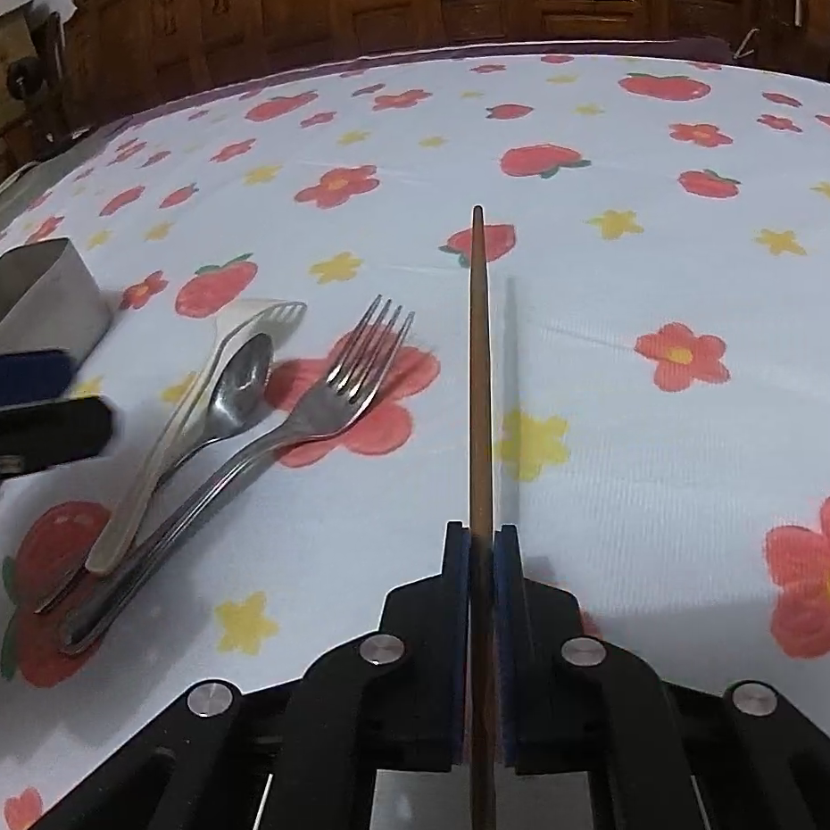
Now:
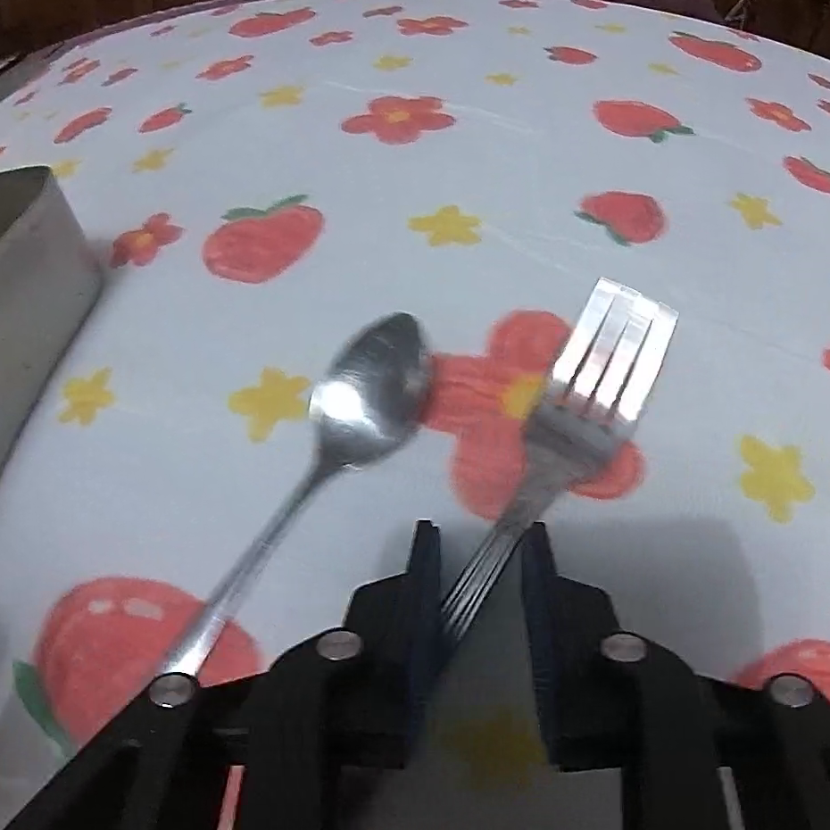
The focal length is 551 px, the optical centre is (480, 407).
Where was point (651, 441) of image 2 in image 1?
[425, 414]
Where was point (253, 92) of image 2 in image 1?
[244, 171]
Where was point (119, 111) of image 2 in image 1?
[149, 189]
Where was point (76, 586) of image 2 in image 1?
[48, 510]
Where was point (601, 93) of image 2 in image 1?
[518, 141]
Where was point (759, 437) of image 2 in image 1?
[528, 411]
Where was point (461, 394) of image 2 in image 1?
[303, 385]
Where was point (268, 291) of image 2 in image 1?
[206, 323]
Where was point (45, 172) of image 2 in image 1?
[65, 242]
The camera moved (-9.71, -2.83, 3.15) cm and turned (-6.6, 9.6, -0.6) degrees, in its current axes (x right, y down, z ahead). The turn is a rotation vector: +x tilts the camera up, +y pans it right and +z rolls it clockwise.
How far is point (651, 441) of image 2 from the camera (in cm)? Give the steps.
Same point in image 1: (425, 414)
Lens distortion: small
Without the rotation = (425, 414) rotated by (6.6, -9.6, 0.6) degrees = (329, 348)
Shift in x = 329 - 651 = -322 px
Pixels from centre = 329 - 480 = -151 px
Depth = (focal length · move right - pixels from centre · move ahead) / shift = (551 · (-9.71) - (-151) · 3.15) / (-322) = (-5350.21 - (-475.65)) / (-322) = -4874.56 / (-322) = 15.1 cm
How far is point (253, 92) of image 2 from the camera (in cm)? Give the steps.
Same point in image 1: (244, 171)
Lens distortion: too large to triangulate
Depth by eye ≈ 28.0 cm
